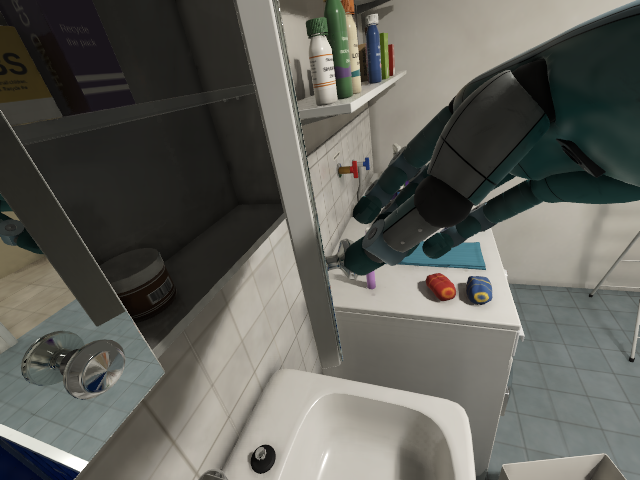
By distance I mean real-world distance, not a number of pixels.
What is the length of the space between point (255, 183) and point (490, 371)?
2.652 feet

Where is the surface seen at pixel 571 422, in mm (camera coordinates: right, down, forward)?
(1074, 779, 1274)

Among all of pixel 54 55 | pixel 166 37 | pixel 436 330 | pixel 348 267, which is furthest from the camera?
pixel 436 330

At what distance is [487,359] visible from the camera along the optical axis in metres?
0.81

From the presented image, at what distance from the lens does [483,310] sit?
785 mm

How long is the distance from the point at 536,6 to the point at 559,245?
128.5 cm

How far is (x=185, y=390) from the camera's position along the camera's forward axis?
481 millimetres

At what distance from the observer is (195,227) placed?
472mm

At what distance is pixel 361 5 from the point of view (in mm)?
1391

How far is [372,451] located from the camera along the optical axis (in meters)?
0.66

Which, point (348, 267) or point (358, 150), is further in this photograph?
point (358, 150)

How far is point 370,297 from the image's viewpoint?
0.90m

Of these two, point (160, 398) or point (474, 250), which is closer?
point (160, 398)

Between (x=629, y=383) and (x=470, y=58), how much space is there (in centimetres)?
171.5

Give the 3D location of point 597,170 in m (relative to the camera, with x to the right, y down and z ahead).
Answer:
(0.116, -0.029, 0.125)

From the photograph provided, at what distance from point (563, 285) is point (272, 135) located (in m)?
2.44

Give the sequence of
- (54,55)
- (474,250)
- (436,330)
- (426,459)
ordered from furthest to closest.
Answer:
1. (474,250)
2. (436,330)
3. (426,459)
4. (54,55)

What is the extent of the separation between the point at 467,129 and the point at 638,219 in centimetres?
225.2

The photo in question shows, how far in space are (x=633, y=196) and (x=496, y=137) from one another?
0.07 m

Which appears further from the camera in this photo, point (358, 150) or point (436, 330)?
point (358, 150)

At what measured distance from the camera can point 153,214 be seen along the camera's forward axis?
1.313 ft

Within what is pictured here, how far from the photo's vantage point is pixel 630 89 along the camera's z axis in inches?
3.54

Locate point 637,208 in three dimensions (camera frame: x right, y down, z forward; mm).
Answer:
(1707, -169, 1604)
